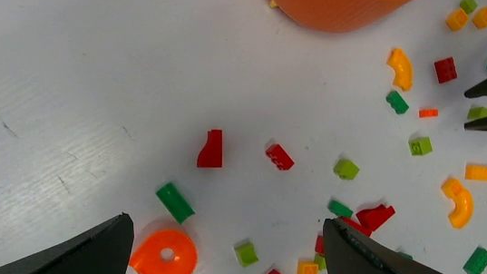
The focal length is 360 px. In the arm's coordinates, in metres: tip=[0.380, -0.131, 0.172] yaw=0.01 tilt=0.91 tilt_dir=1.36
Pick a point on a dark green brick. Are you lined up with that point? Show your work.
Dark green brick: at (174, 201)
Going straight down, the gripper lands at: (185, 201)
Error right in the picture ~ -0.010 m
Error up in the picture ~ 0.000 m
Picture right, in the arm's axes = (cos(yaw), sin(yaw)) = (cos(0.01), sin(0.01)) = (1.000, 0.010)
Picture up, in the arm's axes = (-sin(yaw), cos(yaw)) = (-0.010, 1.000)
Move = error right * picture right + error up * picture up = -0.010 * (1.000, 0.010) + 0.000 * (-0.010, 1.000) = (-0.010, 0.000) m
Target = tip + move = (0.380, -0.131) + (-0.010, 0.000) = (0.370, -0.131) m
Length of the move = sqrt((-0.010)**2 + 0.000**2) = 0.010 m
Lined up (within 0.02 m)? 0.010 < 0.02, so yes
